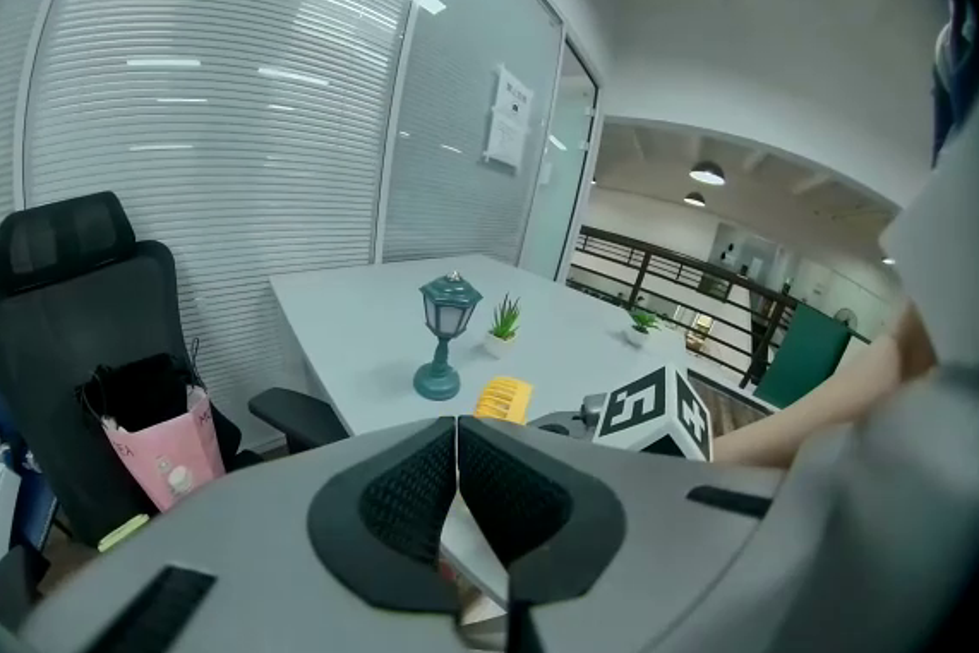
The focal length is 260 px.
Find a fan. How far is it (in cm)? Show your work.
Pixel: (501, 398)
Endpoints: (480, 394), (529, 403)
Size in the image = √((529 - 480)² + (403 - 394)²) = 50 px
Real size ≈ 3.9 cm
Depth = focal length × real size / size in the image = 260 × 3.9 / 50 = 20.3 cm
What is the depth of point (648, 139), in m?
2.754
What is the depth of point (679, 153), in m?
2.565
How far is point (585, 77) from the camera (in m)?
1.742
